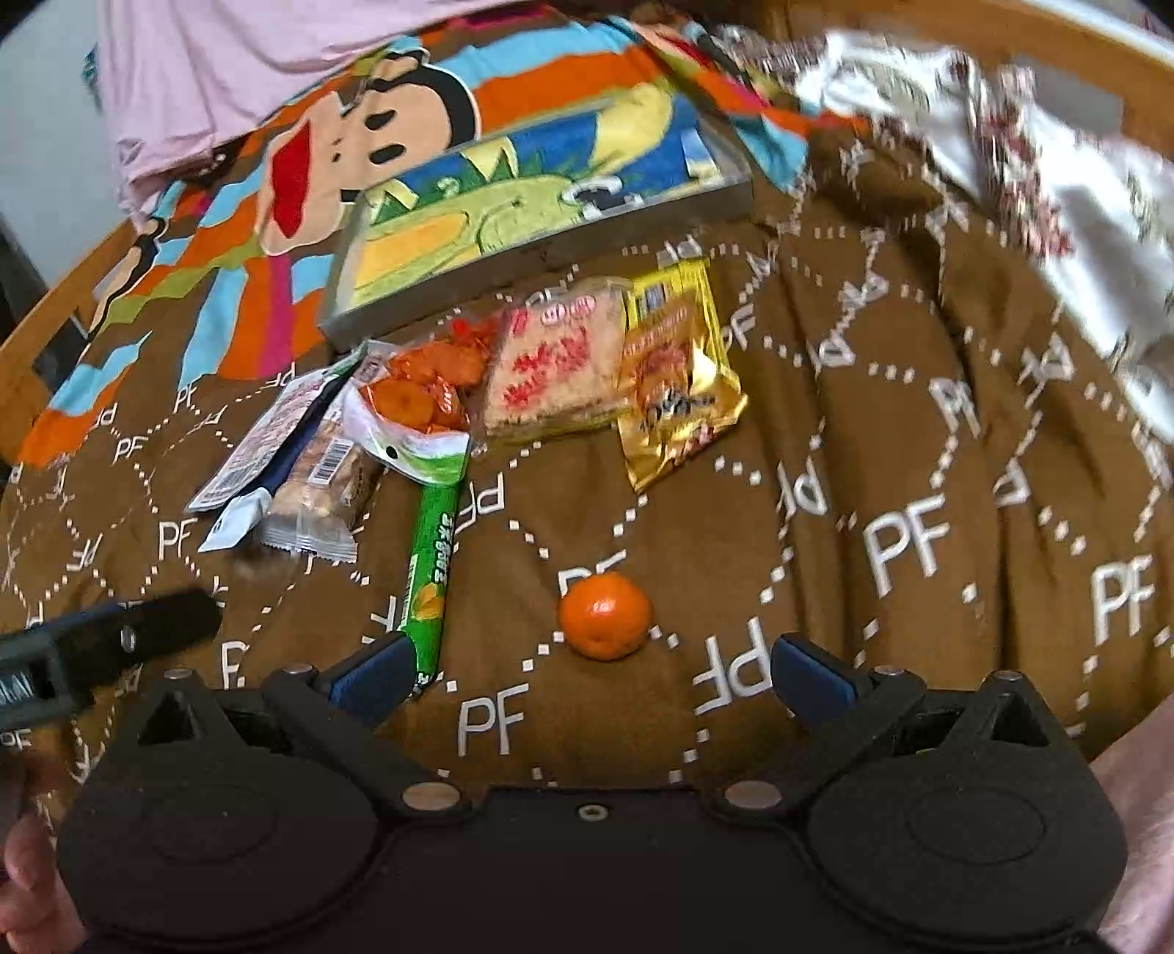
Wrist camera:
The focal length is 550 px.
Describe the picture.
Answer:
A gripper faces a bed with a brown patterned cover, where an orange fruit, several packaged snacks and a shallow box with a colourful cartoon picture are laid out.
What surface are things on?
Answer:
They are on a bed covered with brown patterned fabric.
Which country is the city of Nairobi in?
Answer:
Kenya
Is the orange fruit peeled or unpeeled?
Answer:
Unpeeled and whole
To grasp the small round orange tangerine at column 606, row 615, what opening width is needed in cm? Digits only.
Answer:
3.4
